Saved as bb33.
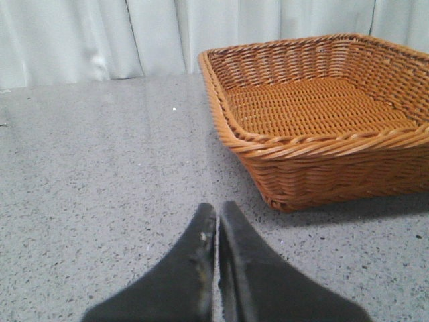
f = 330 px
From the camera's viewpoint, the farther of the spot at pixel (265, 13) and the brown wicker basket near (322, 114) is the spot at pixel (265, 13).
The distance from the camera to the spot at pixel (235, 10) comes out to 23.0 inches.
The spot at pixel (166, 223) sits 9.4 inches from the camera.
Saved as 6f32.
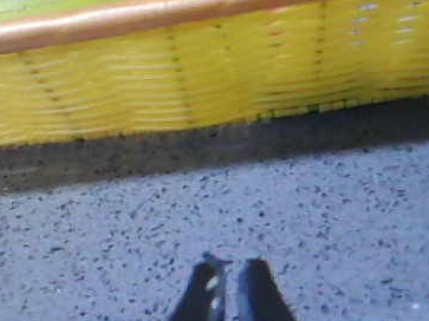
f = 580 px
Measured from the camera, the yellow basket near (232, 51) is 7.0 inches away.
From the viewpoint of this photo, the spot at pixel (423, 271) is 6.6 inches away.
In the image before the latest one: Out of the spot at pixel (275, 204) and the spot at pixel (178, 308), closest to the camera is the spot at pixel (178, 308).
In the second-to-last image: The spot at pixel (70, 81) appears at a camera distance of 25.0 inches.
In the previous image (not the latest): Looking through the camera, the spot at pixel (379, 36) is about 24.3 inches away.
